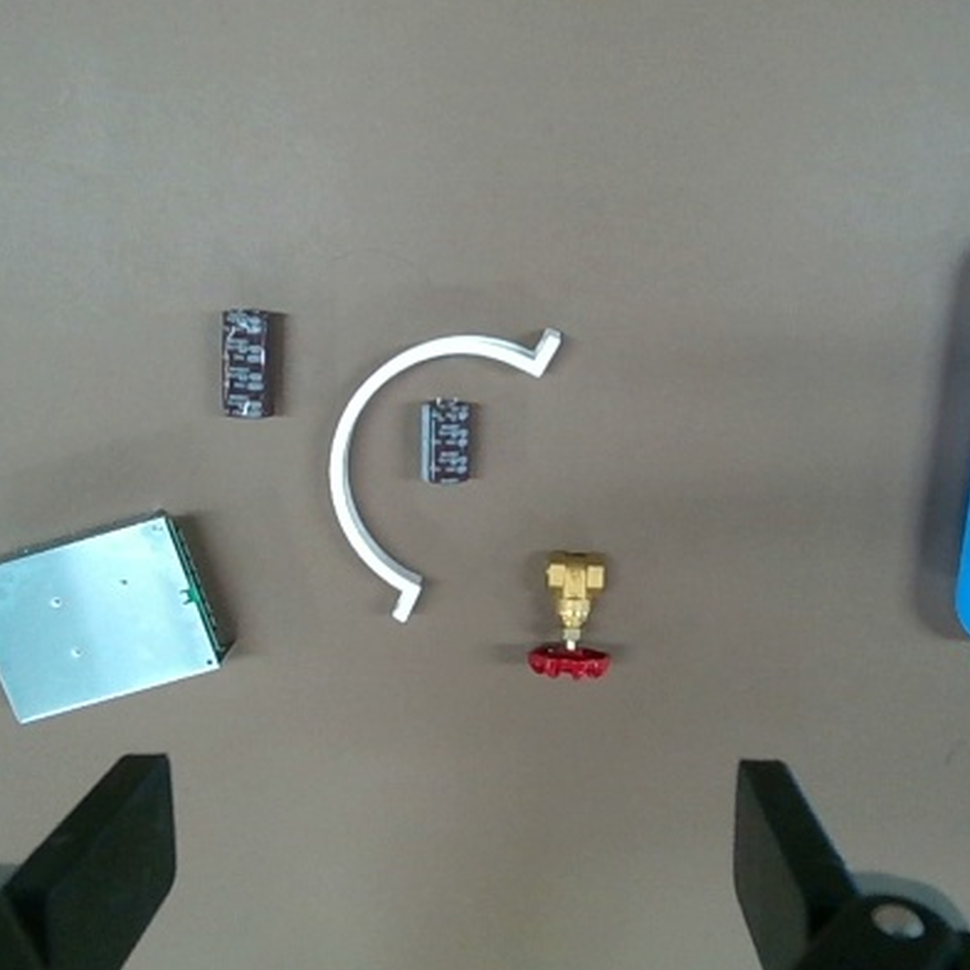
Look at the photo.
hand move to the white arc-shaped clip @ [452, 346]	2.6 centimeters left; 8.7 centimeters up; 40.4 centimeters forward.
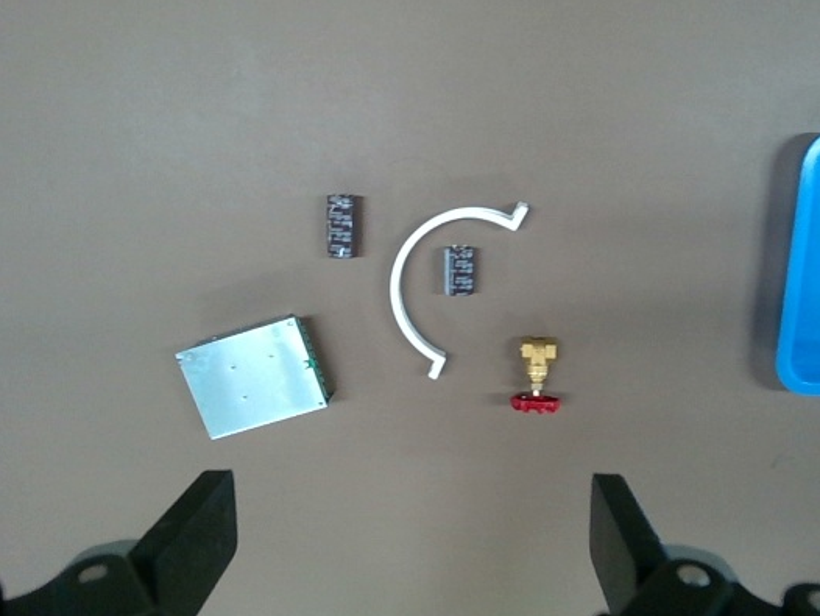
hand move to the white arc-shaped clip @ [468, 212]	2.7 centimeters right; 8.8 centimeters up; 43.7 centimeters forward.
